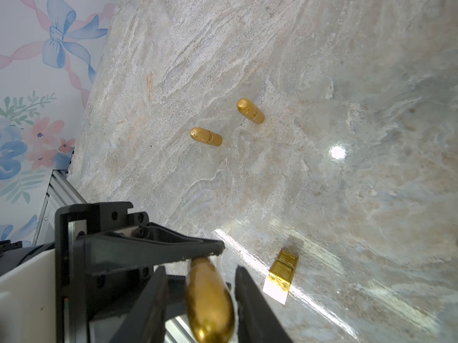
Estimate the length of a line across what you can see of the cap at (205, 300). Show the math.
Real span ≈ 1.9 cm
Edge pixels: (186, 304), (231, 297)
Span in pixels = √((231 − 186)² + (304 − 297)²) = 46 px
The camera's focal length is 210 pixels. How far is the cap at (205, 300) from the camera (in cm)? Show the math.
Depth = focal length × real span ÷ span in pixels = 210 × 1.9 ÷ 46 = 8.7 cm
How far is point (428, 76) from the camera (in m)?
0.216
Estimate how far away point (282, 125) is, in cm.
28.6
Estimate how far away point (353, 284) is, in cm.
23.8
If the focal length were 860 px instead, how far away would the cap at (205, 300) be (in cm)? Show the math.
Depth = focal length × real span ÷ span in pixels = 860 × 1.9 ÷ 46 = 35.5 cm
